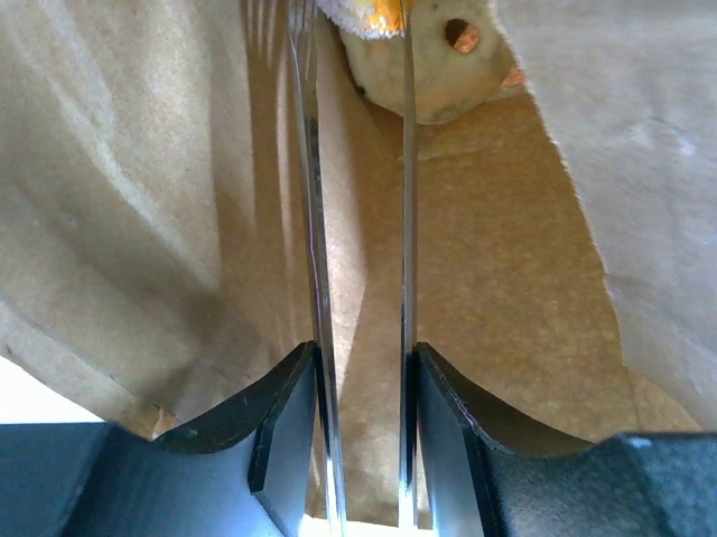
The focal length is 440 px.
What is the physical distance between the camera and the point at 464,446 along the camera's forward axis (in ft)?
0.23

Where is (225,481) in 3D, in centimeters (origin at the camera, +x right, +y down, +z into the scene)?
(-1.6, 2.4, 5.0)

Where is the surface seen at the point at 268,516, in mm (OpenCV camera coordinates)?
(-16, 40, 72)

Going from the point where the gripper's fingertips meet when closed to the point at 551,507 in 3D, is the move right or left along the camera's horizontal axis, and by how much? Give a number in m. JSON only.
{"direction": "right", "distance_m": 0.021}

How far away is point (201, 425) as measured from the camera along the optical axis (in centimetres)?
7.6

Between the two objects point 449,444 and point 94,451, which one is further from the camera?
point 449,444

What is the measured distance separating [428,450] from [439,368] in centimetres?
2.0

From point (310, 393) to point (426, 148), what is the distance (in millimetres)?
193

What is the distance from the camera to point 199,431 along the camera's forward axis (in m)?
0.07

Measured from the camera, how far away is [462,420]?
0.267ft

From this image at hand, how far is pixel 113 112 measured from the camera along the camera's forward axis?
0.11 metres

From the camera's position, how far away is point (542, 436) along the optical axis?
2.83 inches

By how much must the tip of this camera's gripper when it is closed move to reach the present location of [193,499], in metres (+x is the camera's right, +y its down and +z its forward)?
(-0.018, 0.007, -0.101)

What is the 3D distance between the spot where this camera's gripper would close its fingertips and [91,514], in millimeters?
119

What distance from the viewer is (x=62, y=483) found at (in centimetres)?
3.1

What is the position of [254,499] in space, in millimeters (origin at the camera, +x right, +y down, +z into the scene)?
(-17, 33, 64)

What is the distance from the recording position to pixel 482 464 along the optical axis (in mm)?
63

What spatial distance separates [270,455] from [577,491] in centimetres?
4.8

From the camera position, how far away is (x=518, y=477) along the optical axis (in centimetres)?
4.8

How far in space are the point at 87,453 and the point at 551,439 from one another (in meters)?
0.06

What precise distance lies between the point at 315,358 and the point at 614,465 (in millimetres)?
102

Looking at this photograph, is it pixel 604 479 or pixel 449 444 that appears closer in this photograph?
pixel 604 479
